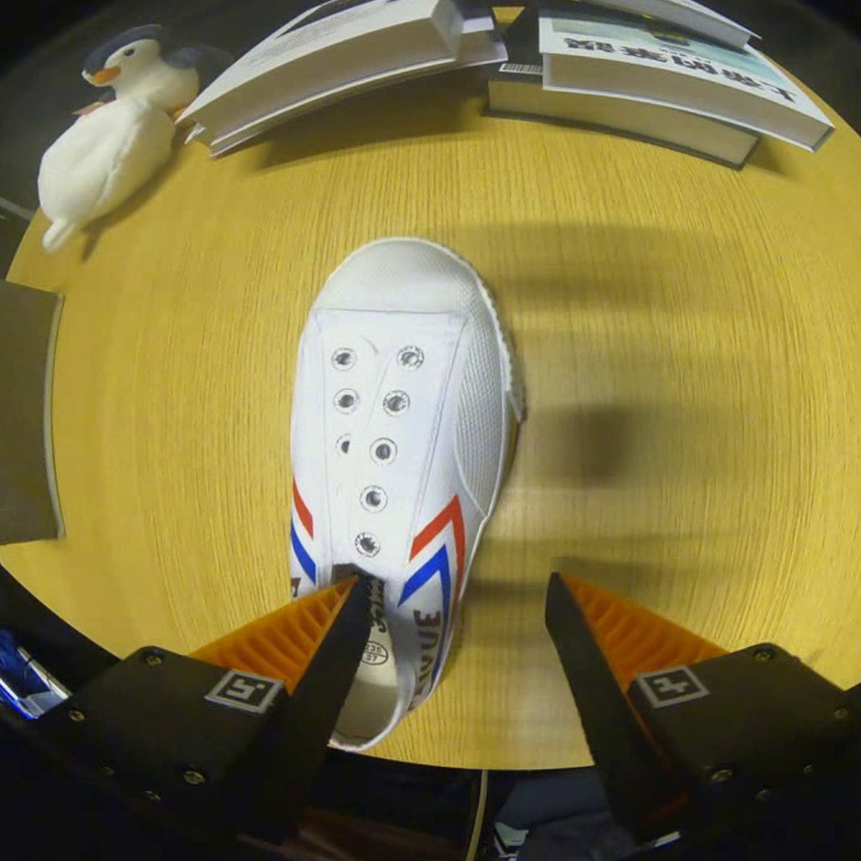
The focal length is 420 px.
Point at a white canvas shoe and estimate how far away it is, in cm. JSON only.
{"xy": [396, 417], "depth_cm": 14.1}
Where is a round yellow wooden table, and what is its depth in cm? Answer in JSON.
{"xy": [715, 367], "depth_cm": 16.3}
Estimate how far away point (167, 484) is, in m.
0.213
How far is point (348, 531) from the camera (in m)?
0.142
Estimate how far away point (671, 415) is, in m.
0.165
